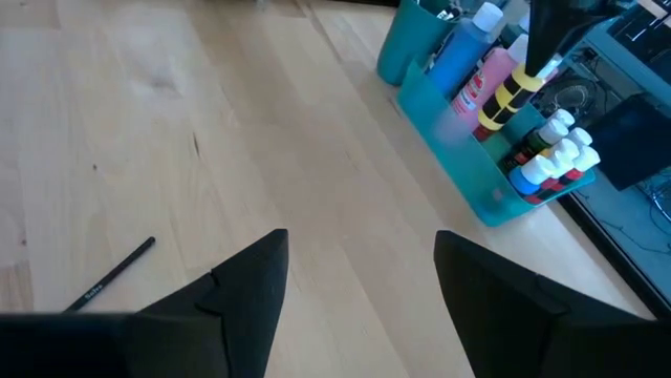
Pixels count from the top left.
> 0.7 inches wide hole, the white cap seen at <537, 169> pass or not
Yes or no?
no
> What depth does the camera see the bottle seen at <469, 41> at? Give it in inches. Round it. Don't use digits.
sixteen inches
